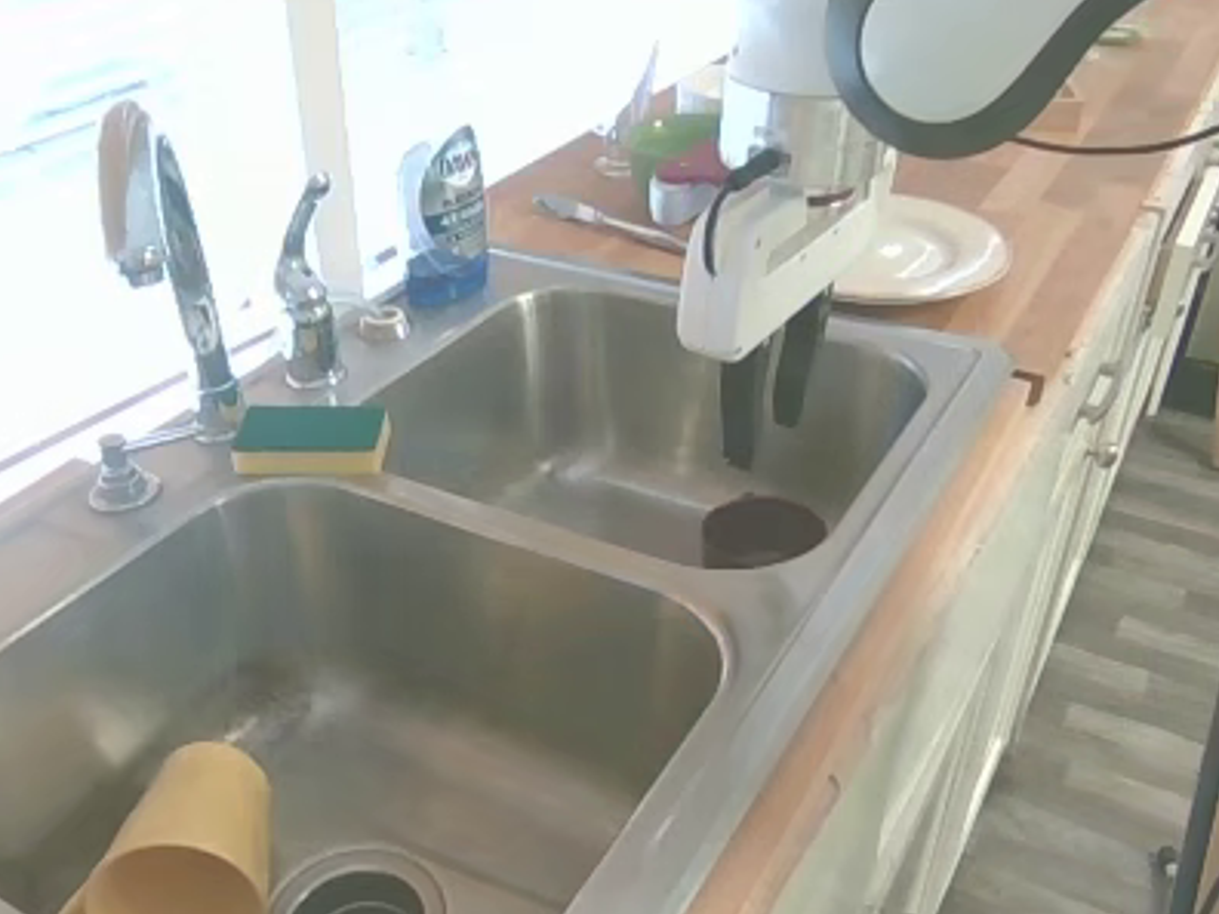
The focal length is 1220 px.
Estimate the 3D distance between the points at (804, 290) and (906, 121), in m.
0.18
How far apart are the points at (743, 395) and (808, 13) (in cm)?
20.7
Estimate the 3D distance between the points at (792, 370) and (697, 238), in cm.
17.9
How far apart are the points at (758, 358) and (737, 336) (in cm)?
5.7
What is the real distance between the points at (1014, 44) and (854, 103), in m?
0.07
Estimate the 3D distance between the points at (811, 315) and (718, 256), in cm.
15.2
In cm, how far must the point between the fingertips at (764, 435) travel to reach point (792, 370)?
4.5
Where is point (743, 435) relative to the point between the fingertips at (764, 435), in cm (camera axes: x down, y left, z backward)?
0.2, 2.1, 4.5
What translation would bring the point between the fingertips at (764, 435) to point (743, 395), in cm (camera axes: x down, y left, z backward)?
-2.0, 2.5, 6.4
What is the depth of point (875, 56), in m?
0.50
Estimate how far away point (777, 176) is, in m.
0.63
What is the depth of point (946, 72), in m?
0.49
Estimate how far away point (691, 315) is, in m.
0.63
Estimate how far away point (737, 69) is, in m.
0.62
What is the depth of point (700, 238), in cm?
61.5
